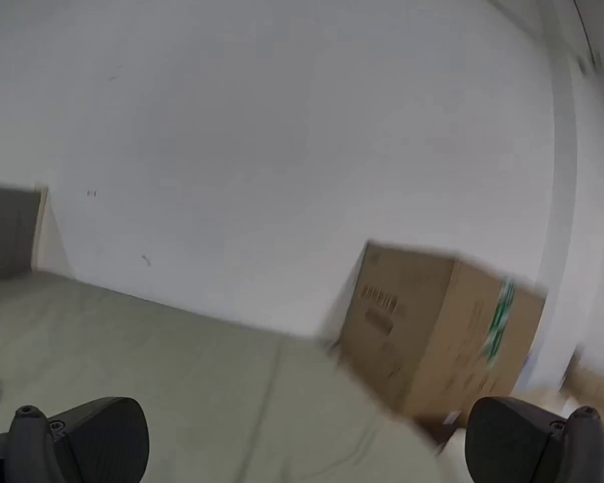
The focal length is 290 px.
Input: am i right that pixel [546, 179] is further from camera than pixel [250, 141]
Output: yes
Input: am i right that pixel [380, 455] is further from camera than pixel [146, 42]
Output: no
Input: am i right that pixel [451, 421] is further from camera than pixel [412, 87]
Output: no
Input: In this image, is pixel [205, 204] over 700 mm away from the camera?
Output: yes
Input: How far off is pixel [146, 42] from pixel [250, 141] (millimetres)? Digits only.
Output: 771
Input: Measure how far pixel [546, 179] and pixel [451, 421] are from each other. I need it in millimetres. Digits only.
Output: 1732
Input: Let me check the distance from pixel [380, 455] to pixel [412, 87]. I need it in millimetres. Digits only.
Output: 1562
